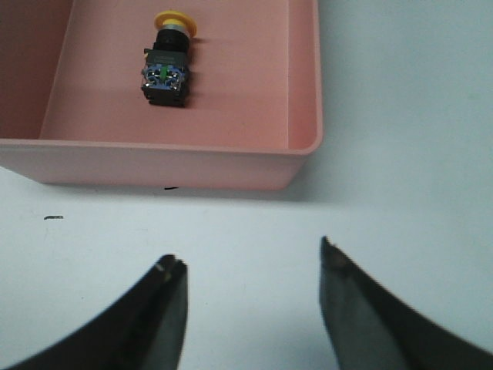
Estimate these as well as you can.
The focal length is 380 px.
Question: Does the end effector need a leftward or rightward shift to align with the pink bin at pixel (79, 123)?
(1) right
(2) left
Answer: 2

